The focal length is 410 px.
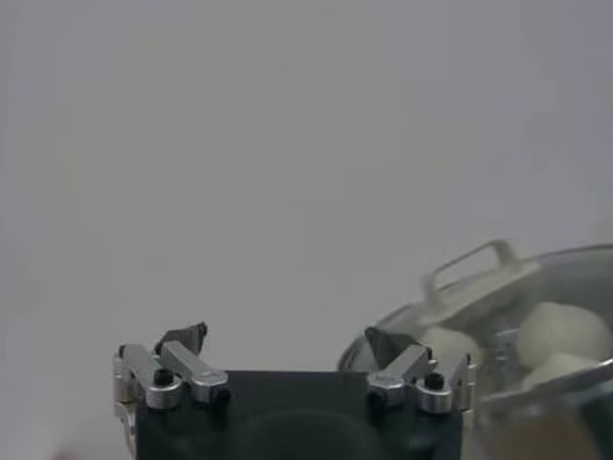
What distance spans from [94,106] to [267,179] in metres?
0.325

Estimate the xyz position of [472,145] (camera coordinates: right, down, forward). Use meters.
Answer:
(0.276, -0.141, 0.711)

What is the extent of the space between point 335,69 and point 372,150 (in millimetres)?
152

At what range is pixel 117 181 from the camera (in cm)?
67.2

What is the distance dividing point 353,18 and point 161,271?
0.538 m

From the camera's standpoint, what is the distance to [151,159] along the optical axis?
0.677 m

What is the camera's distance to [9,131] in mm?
664

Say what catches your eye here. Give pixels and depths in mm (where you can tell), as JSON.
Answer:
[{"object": "baozi", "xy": [564, 333], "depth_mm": 420}, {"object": "cover", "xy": [482, 290]}]

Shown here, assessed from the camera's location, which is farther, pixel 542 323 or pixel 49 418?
pixel 49 418

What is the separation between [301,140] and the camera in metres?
0.694

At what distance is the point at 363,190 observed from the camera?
697 millimetres

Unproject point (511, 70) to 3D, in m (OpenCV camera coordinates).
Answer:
(0.343, -0.268, 0.718)

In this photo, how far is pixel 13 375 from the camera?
2.102ft

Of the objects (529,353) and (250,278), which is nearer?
(529,353)

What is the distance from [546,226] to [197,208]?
22.89 inches

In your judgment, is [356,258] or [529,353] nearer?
[529,353]

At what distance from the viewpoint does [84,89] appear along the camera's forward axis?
0.677 metres

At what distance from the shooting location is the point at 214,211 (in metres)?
0.679
